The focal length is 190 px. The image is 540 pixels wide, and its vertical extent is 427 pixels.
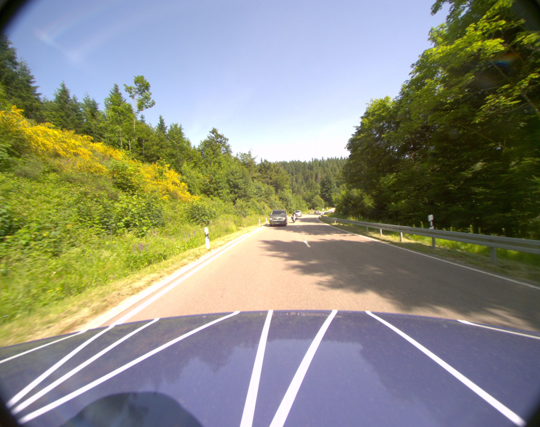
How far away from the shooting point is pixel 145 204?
11688mm

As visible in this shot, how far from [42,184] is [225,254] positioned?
1234cm

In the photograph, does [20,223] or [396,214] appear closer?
[20,223]

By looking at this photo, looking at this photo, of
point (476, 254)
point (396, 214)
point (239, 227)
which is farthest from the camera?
point (396, 214)

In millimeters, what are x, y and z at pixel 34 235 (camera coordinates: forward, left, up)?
(5824, 7282, -606)

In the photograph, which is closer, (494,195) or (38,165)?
(494,195)

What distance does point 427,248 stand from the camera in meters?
8.07

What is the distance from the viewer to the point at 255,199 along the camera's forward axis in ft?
146

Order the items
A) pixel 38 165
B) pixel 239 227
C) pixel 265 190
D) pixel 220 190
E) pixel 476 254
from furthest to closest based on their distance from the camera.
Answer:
pixel 265 190 → pixel 220 190 → pixel 239 227 → pixel 38 165 → pixel 476 254

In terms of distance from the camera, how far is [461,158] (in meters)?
10.7

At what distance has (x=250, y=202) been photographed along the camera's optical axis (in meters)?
48.2

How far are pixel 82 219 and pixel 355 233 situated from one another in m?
15.9

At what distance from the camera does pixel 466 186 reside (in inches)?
420

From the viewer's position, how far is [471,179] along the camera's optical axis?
1054 cm

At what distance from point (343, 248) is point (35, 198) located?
14707 mm

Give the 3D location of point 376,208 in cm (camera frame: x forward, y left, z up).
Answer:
(3484, -1931, 138)

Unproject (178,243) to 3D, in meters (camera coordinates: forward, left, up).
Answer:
(9.63, 4.72, -1.43)

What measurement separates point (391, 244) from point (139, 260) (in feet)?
35.6

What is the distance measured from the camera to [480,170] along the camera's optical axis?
10009mm

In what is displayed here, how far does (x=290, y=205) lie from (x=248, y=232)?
52.0 meters

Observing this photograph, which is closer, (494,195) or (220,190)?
(494,195)

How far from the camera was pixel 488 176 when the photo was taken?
1160cm

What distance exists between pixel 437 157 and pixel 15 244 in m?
21.9
